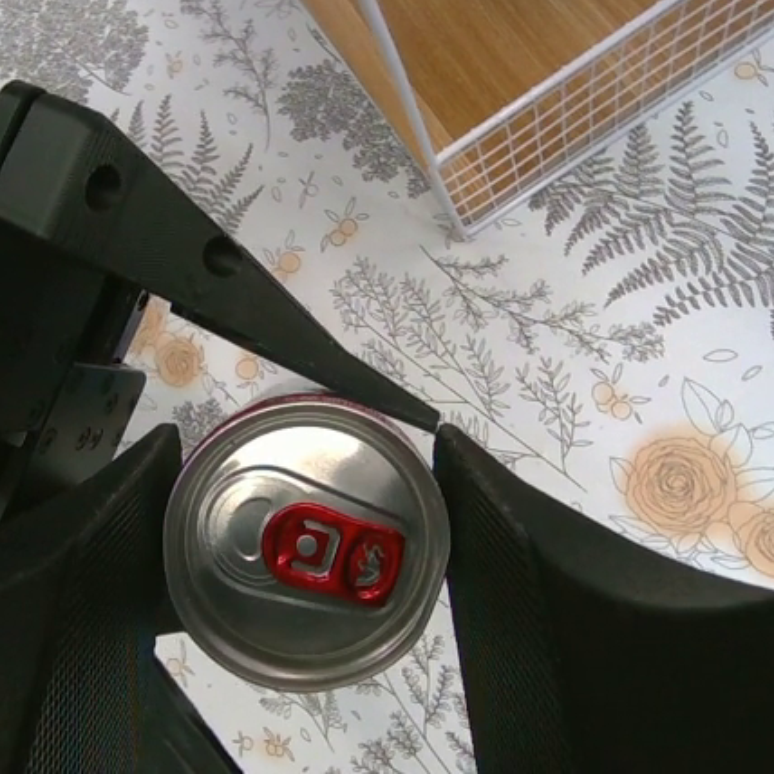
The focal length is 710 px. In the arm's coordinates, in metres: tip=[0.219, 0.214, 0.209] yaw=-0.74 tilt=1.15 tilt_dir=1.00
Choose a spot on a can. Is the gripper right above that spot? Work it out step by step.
Can: at (308, 539)
Where the gripper would land: (308, 439)
Offset right in the image ≈ 0.008 m
Offset up in the image ≈ -0.020 m
Image right, in the arm's axes = (cos(yaw), sin(yaw)) = (cos(-0.74), sin(-0.74)) = (0.738, -0.674)
Image up, in the arm's axes = (-sin(yaw), cos(yaw)) = (0.674, 0.738)
Move = offset right * image right + offset up * image up = 0.008 * (0.738, -0.674) + (-0.020) * (0.674, 0.738) = (-0.008, -0.020) m
Goal = tip + move = (0.219, 0.214) + (-0.008, -0.020) = (0.211, 0.194) m
Length of the move = sqrt((-0.008)^2 + (-0.020)^2) = 0.022 m
Lined up (within 0.02 m)? 0.022 >= 0.02, so no
